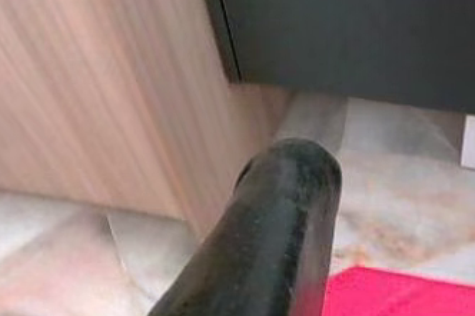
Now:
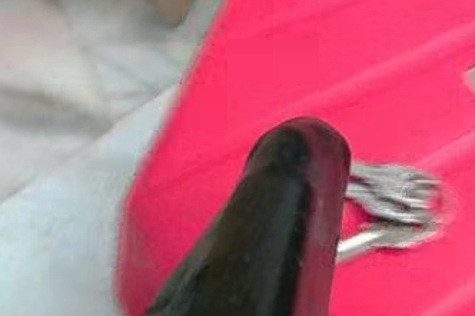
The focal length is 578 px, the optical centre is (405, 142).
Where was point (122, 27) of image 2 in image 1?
[164, 259]
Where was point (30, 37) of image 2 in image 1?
[82, 274]
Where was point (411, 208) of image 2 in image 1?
out of view
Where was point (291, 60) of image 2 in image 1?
out of view
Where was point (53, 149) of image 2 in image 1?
out of view
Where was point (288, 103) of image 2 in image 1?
out of view
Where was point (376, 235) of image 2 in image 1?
out of view
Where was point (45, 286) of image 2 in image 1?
out of view
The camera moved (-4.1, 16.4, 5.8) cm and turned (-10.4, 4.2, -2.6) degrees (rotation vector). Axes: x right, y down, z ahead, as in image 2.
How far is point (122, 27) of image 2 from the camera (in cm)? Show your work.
Same point in image 1: (164, 259)
Lens distortion: small
Corrected for the turn = (164, 259) rotated by (10.4, -4.2, 2.6) degrees = (115, 143)
Shift in y = 143 - 27 = 116 px
Pixels from centre = 143 - 142 = 1 px
Depth = (focal length * move down - pixels from centre * move ahead) / shift = (578 * 16.4 - 1 * 5.8) / 116 = (9479.2 - 5.8) / 116 = 9473.4 / 116 = 81.7 cm
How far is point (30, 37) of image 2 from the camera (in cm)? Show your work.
Same point in image 1: (82, 274)
Lens distortion: small
Corrected for the turn = (82, 274) rotated by (10.4, -4.2, 2.6) degrees = (29, 154)
Shift in y = 154 - 37 = 117 px
Pixels from centre = 154 - 142 = 12 px
Depth = (focal length * move down - pixels from centre * move ahead) / shift = (578 * 16.4 - 12 * 5.8) / 117 = (9479.2 - 69.6) / 117 = 9409.6 / 117 = 80.4 cm
